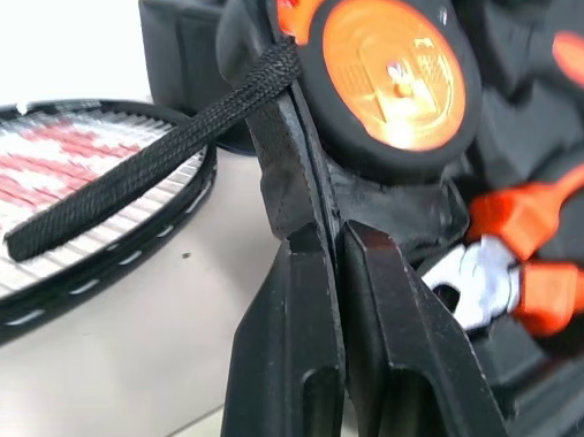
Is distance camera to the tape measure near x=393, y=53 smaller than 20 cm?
Yes.
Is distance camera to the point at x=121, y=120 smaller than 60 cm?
Yes.
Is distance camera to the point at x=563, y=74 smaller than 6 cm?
No.
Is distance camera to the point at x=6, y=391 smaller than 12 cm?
No.
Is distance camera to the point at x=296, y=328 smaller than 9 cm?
Yes.
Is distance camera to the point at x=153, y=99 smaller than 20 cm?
No.
